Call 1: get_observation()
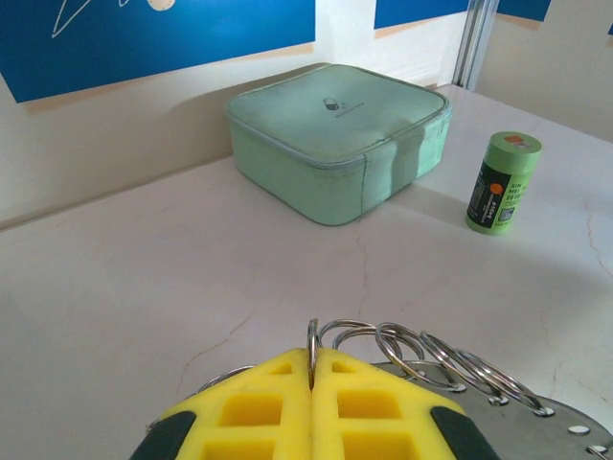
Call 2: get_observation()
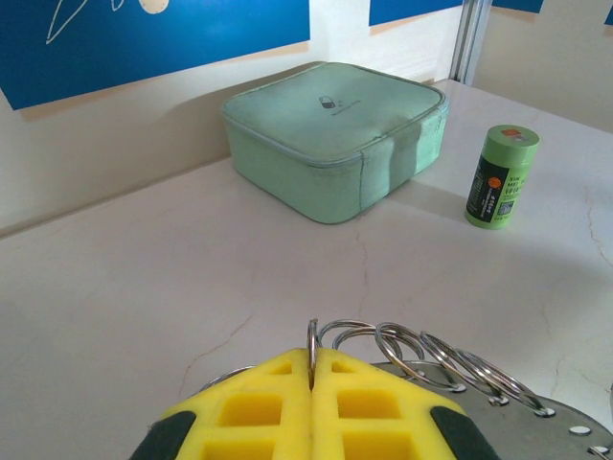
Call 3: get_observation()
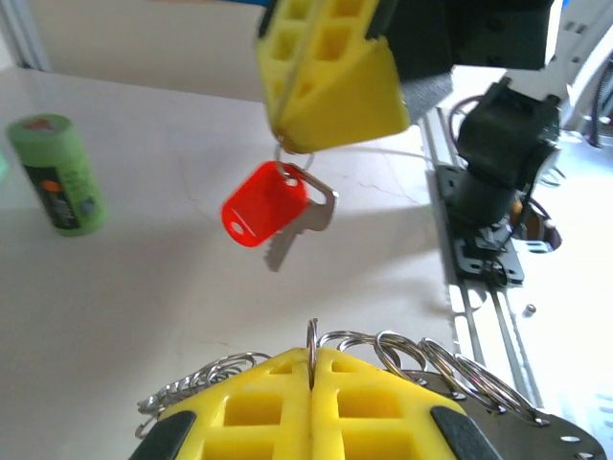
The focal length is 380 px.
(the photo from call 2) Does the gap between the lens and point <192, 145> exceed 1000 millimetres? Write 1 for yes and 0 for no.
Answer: 0
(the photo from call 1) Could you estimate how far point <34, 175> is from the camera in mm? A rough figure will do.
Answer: It's about 472 millimetres away.
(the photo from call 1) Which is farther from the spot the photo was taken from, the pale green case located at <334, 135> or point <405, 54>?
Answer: It would be point <405, 54>.
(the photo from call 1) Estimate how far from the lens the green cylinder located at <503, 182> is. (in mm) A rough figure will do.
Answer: 389 millimetres from the camera.
